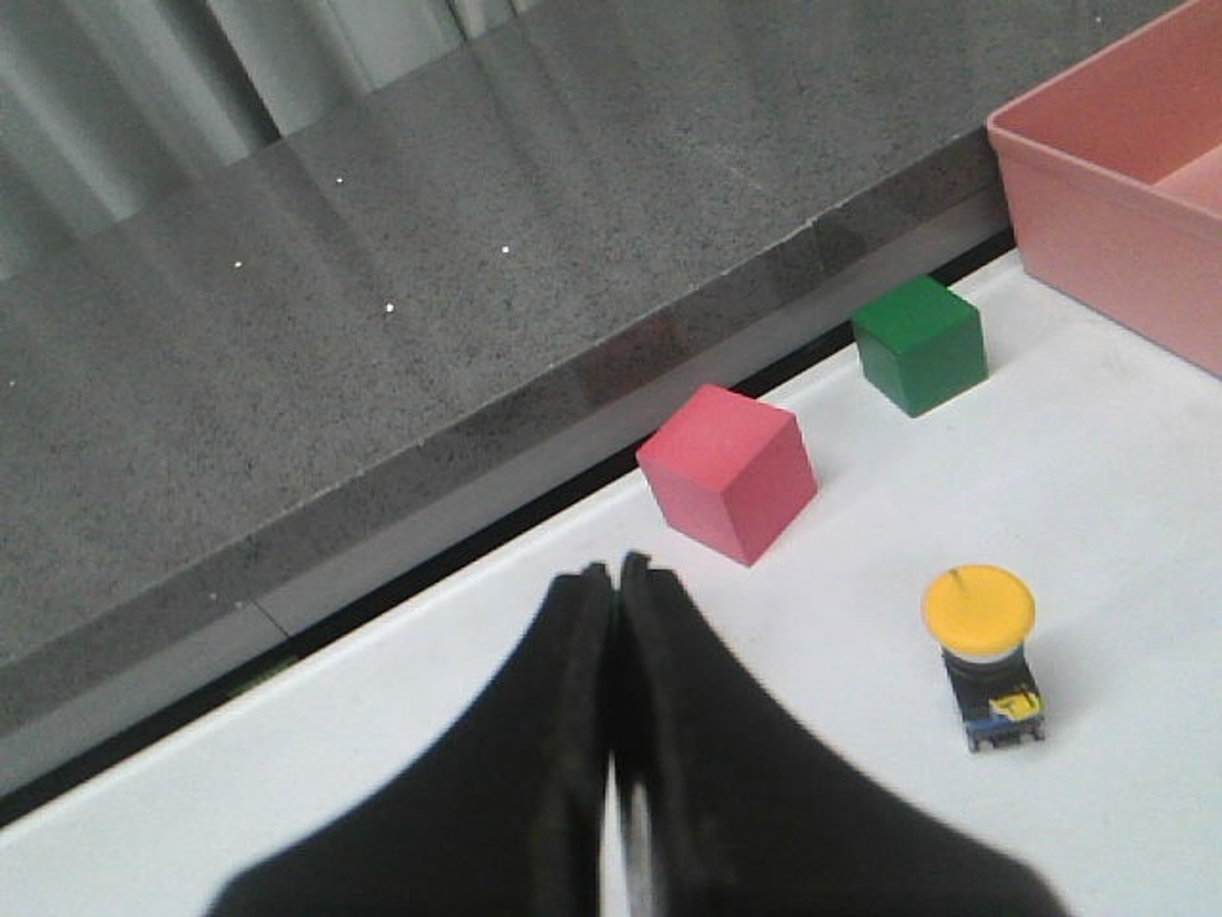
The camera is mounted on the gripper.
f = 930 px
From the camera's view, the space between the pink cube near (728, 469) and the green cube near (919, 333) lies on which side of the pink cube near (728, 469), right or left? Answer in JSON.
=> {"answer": "right"}
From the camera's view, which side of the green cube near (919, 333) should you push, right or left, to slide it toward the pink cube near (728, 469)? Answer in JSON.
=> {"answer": "right"}
